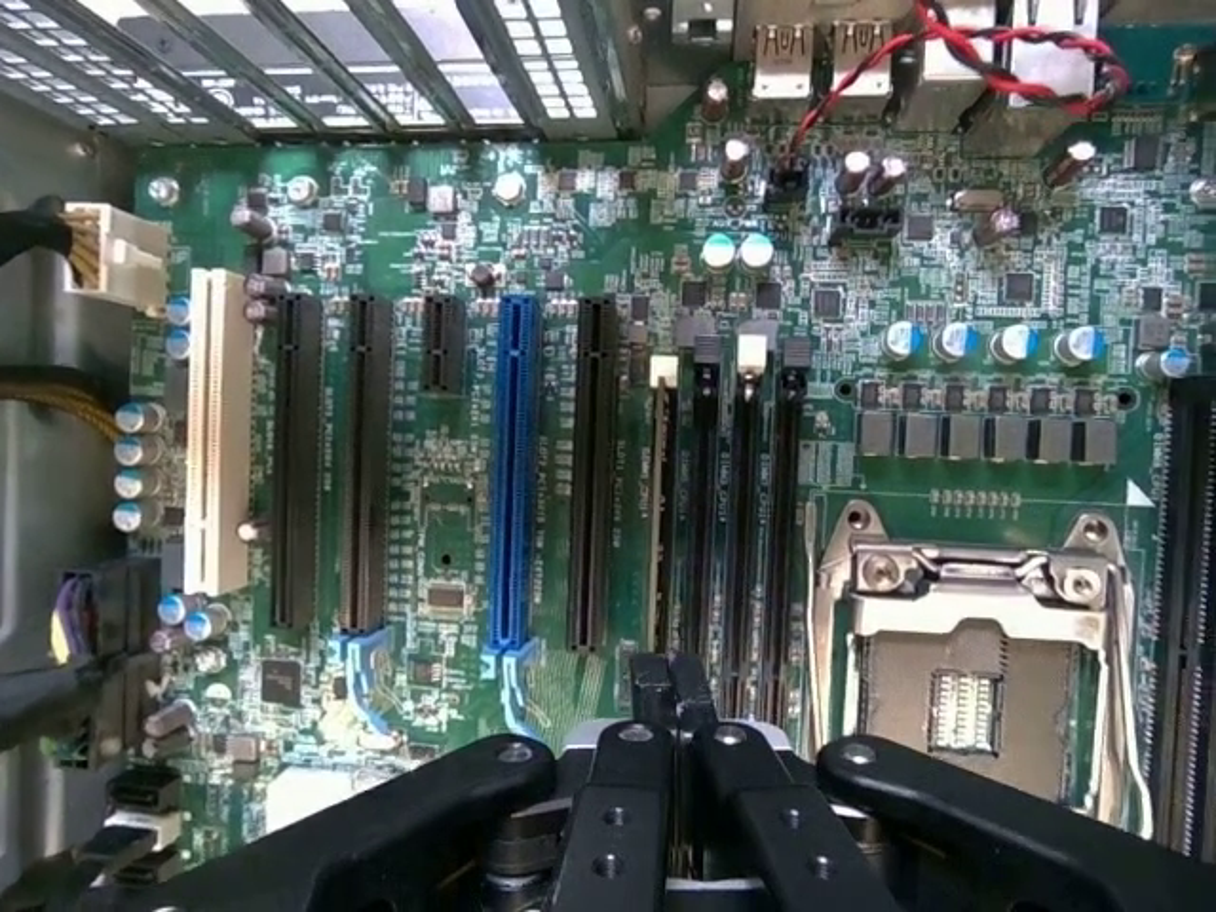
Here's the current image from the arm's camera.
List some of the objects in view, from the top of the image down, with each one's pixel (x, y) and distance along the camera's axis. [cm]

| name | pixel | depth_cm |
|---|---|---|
| white power connector | [118, 257] | 18.8 |
| green motherboard | [931, 346] | 18.3 |
| black cable connector | [109, 850] | 19.7 |

